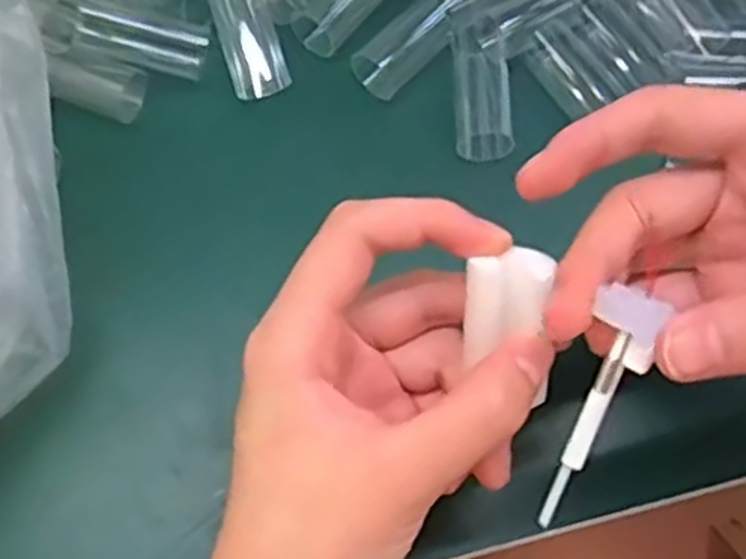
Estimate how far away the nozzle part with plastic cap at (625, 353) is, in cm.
22.0
